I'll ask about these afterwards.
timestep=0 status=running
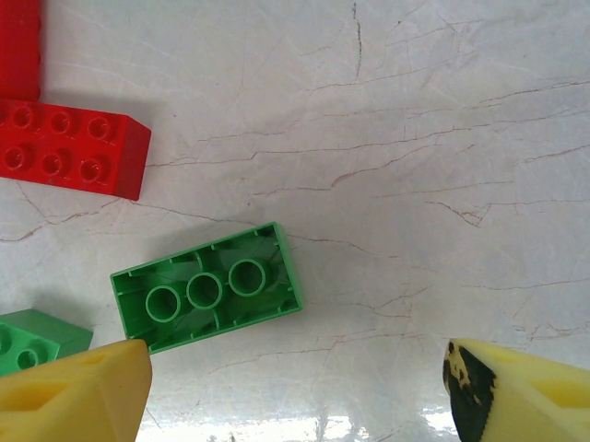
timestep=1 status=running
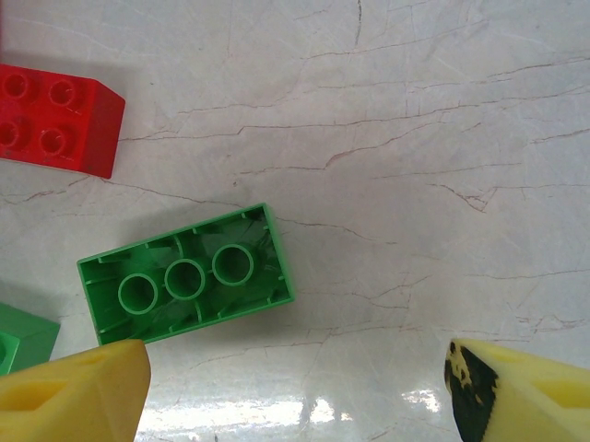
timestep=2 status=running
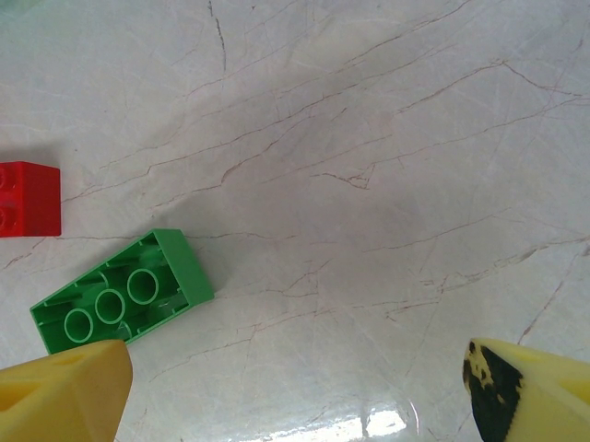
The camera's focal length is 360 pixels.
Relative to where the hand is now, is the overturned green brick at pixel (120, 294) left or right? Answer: The side of the gripper that the overturned green brick at pixel (120, 294) is on is the left.
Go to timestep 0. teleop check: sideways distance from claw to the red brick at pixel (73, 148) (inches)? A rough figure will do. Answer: The left-right offset of the red brick at pixel (73, 148) with respect to the end effector is 3 inches to the left.
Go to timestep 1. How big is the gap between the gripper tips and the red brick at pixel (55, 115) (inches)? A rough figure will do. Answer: The red brick at pixel (55, 115) lies roughly 4 inches from the fingertips.
